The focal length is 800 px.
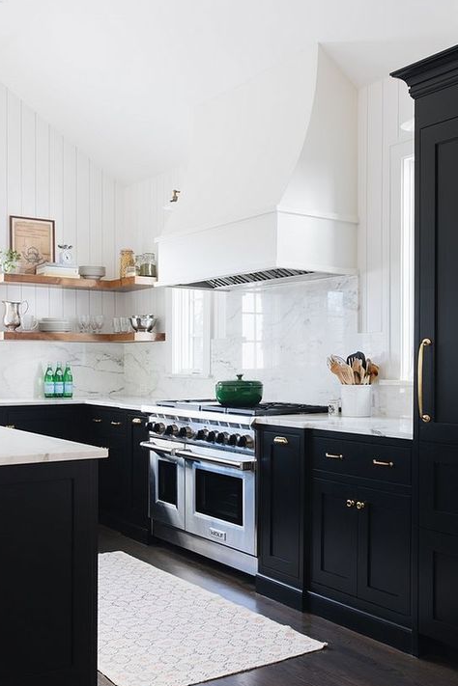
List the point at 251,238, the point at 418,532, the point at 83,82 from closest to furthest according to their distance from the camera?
the point at 418,532 < the point at 251,238 < the point at 83,82

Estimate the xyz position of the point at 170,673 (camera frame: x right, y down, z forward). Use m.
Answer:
(-0.23, 1.30, 3.08)

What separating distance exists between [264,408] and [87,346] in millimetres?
2918

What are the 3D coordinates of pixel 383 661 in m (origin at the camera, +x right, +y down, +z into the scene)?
(0.63, 1.31, 3.22)

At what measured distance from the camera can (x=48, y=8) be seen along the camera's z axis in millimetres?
5391

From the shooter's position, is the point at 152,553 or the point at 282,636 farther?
the point at 152,553

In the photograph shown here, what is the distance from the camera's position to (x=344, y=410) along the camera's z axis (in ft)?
14.2

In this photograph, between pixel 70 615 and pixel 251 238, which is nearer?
pixel 70 615

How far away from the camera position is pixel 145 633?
3535 mm

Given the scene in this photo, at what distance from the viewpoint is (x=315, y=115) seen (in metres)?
4.47

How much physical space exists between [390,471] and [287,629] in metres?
0.89

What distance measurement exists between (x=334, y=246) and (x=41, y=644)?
2769mm

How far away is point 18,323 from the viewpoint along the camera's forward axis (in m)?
6.55

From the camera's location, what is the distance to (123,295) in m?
7.24

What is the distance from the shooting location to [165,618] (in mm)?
3727

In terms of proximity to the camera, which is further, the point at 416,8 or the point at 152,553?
the point at 152,553

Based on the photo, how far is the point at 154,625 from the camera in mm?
3638

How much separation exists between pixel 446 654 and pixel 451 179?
1947mm

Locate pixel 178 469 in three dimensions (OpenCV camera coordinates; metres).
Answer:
(-0.32, 0.79, 4.94)

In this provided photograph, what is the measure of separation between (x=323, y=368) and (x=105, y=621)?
1.98 m

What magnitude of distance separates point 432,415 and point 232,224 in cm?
197

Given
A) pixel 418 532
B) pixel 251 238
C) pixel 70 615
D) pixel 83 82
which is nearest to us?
pixel 70 615

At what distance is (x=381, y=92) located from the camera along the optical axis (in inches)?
177
